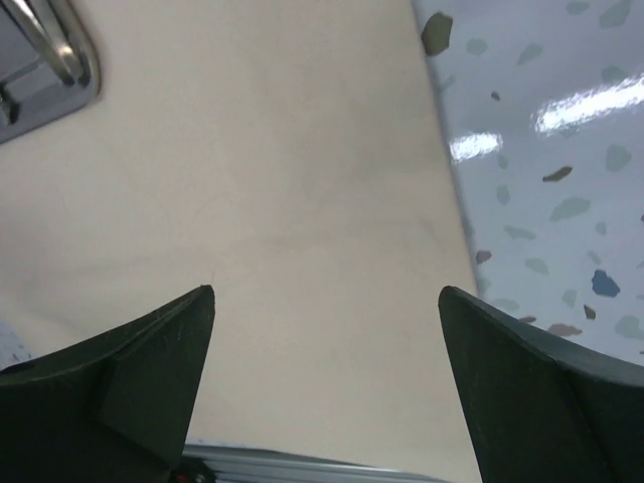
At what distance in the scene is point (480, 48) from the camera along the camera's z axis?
187 millimetres

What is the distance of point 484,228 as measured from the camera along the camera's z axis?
23.7cm

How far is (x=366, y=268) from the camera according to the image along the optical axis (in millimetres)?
282

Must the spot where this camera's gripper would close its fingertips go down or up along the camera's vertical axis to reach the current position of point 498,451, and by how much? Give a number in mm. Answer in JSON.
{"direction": "down", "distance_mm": 33}

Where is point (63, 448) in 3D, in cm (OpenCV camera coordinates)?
(-4.5, 3.4, 6.5)

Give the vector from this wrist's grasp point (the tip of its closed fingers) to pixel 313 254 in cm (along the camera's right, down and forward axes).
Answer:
(-1.1, -1.3, 14.1)

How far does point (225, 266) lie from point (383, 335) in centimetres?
14.1

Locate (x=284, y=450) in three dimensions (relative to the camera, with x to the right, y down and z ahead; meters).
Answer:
(-0.056, 0.246, 0.477)

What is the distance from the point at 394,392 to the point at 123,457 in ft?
0.976

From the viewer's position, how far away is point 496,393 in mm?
99

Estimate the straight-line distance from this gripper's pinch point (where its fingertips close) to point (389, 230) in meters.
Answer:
0.120

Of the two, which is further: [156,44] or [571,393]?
[156,44]

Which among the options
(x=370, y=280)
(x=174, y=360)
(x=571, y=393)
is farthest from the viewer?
(x=370, y=280)

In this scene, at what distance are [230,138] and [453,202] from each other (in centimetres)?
14.7

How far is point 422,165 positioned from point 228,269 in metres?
0.182

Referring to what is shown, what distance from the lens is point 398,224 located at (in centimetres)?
25.4

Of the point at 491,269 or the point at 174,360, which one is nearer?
the point at 174,360

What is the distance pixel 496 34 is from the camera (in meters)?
0.182

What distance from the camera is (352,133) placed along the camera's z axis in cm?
23.0

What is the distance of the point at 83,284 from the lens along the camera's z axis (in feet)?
1.367

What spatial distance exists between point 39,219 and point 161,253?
0.454 ft

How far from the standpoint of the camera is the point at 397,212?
0.819 feet

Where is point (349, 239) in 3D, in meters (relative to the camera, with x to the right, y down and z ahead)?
(0.014, -0.005, 0.273)

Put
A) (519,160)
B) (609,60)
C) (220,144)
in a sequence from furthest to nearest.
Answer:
(220,144), (519,160), (609,60)

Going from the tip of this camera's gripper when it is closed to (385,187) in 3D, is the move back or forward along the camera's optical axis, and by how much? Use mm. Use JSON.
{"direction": "forward", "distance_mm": 93}

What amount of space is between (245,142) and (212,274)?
0.431 ft
